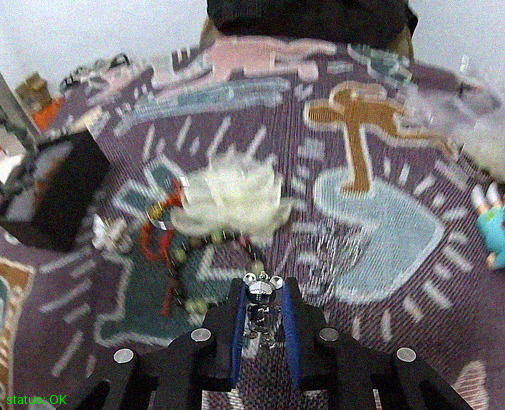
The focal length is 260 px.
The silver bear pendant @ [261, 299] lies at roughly eleven centimetres from the camera.
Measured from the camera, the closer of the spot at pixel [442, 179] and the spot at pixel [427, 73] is the spot at pixel [442, 179].
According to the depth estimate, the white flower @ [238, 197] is eighteen centimetres from the camera.
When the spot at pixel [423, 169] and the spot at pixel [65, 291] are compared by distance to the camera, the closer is the spot at pixel [65, 291].
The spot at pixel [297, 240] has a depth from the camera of eighteen centimetres.
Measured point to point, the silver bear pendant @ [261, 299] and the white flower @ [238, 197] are eight centimetres apart.
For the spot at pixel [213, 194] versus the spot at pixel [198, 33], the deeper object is the spot at pixel [198, 33].
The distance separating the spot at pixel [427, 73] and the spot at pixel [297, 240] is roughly thirty-seven centimetres.
